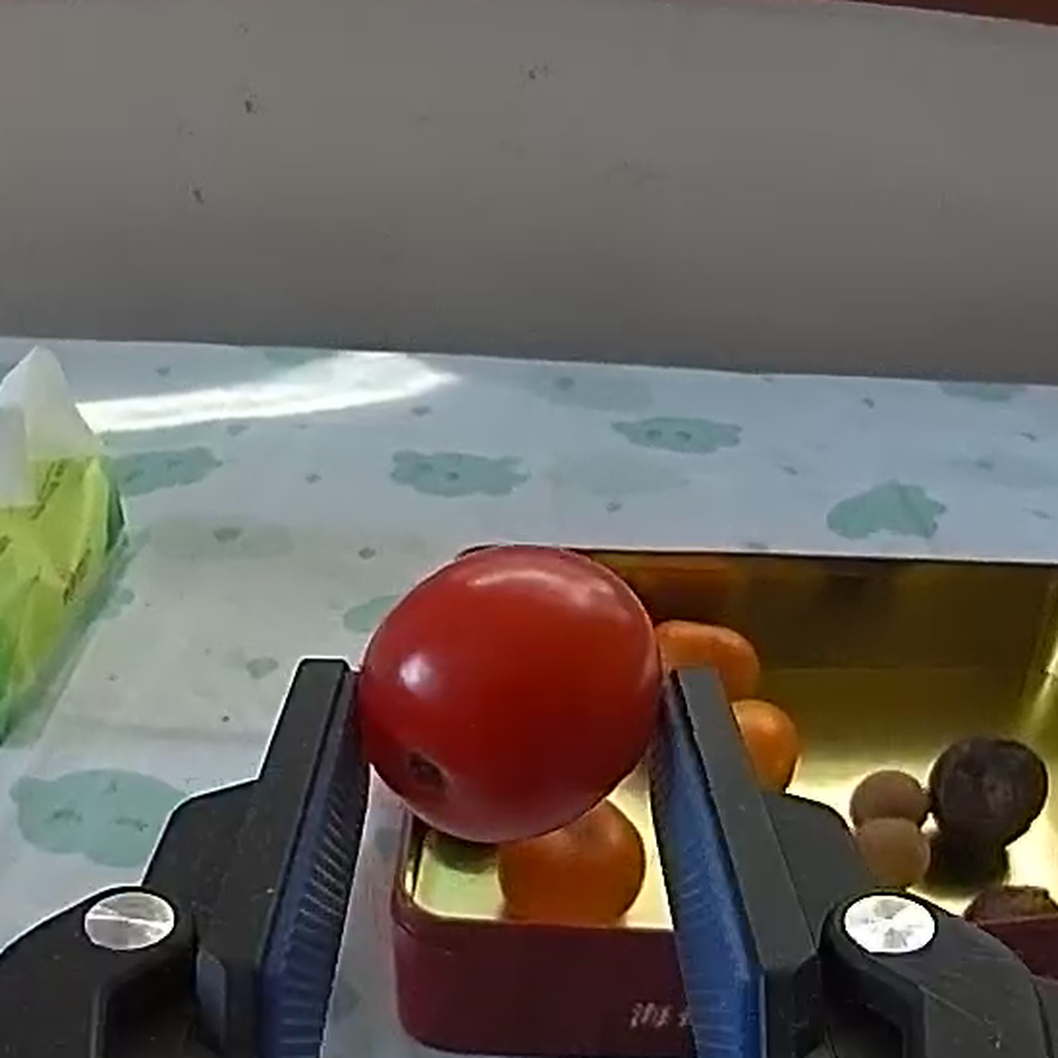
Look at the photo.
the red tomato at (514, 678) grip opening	30 millimetres.
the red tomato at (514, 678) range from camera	107 millimetres.
